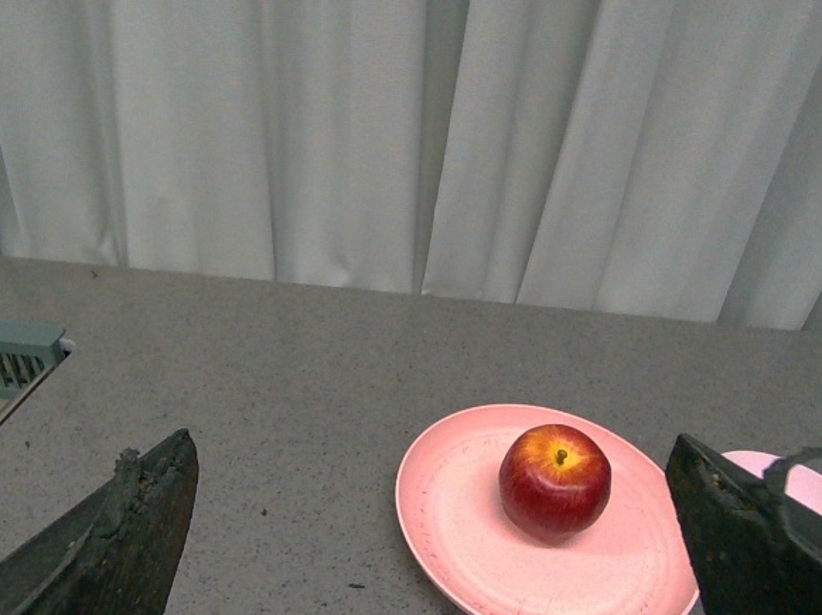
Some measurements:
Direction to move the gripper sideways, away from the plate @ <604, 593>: left.
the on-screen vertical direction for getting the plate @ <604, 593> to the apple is up
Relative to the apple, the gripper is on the left.
